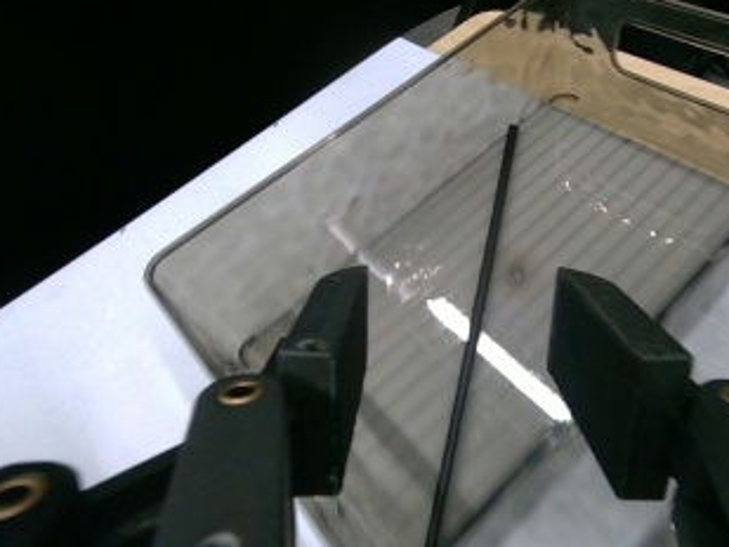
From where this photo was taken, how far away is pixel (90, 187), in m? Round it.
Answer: 0.40
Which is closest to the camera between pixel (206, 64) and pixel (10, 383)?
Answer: pixel (10, 383)
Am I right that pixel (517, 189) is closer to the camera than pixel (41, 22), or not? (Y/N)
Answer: Y
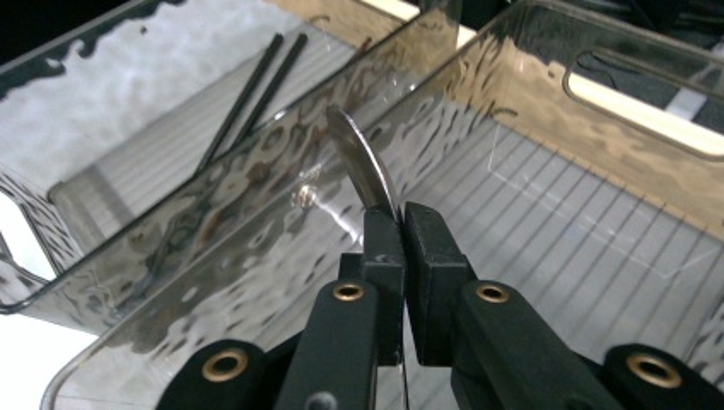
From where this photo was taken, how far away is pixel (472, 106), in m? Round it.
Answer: 0.22
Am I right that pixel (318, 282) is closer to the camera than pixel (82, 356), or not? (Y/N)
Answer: N
